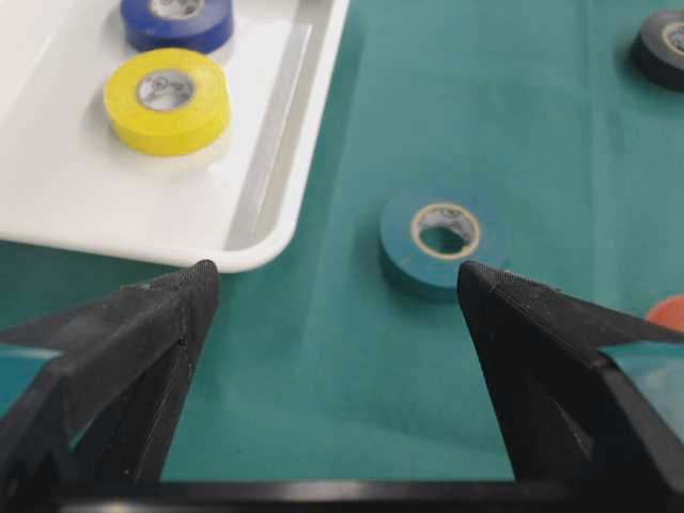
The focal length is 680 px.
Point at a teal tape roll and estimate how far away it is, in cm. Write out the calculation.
Pixel: (423, 267)
Opposite edges: (381, 242), (508, 242)
Apparent span = 508 - 381 = 127 px
Actual span ~ 6.9 cm
Depth = focal length * actual span / apparent span = 680 * 6.9 / 127 = 36.9 cm
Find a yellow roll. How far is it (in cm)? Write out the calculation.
Pixel: (167, 104)
Opposite edges: (108, 113), (226, 91)
Apparent span = sqrt((226 - 108)**2 + (113 - 91)**2) = 120 px
Actual span ~ 7.2 cm
Depth = focal length * actual span / apparent span = 680 * 7.2 / 120 = 40.8 cm
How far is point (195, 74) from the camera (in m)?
0.427
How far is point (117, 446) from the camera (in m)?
0.126
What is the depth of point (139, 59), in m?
0.435
